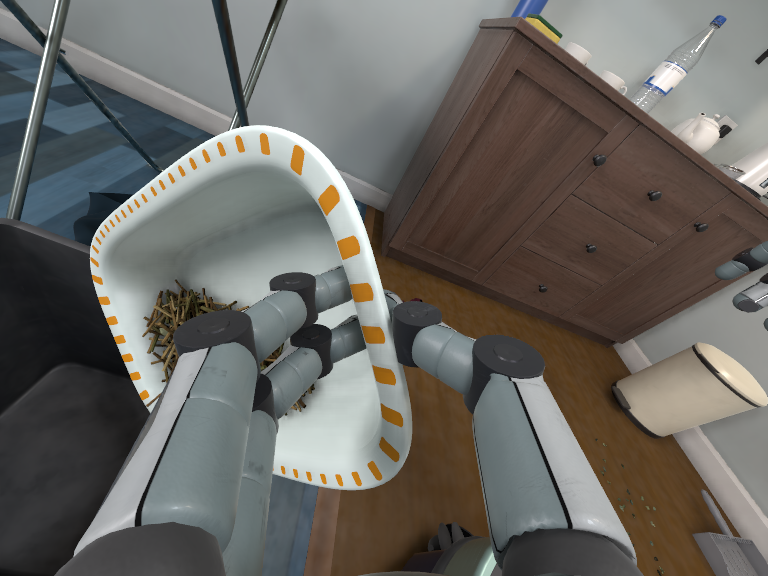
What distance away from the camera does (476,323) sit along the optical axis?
1168 millimetres

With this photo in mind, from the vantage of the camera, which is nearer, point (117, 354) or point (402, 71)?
point (117, 354)

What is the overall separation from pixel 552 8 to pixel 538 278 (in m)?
0.940

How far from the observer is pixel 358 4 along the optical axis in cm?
96.0

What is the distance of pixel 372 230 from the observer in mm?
1292

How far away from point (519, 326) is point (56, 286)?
1.421 metres

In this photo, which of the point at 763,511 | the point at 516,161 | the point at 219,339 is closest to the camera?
the point at 219,339

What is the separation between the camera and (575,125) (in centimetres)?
82.9

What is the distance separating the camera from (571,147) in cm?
87.0

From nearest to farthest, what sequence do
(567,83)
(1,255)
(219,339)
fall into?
(219,339)
(1,255)
(567,83)

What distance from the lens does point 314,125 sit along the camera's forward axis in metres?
1.215

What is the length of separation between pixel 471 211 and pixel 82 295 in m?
1.013

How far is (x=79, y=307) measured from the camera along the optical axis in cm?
42.0

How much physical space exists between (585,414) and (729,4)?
1.467 meters

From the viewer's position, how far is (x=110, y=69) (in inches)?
43.16

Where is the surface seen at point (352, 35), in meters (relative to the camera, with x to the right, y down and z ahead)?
(-0.113, -0.904, 1.014)

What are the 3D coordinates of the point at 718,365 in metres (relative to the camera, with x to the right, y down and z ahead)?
(1.179, 0.273, 0.999)

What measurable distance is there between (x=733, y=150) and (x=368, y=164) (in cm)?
158.2

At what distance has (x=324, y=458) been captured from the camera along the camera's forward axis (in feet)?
0.495

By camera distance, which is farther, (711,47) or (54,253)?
(711,47)

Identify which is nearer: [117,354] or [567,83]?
[117,354]

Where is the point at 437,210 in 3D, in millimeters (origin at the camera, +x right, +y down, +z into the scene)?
(194, -281, 1028)

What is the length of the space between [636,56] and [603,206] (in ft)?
1.886
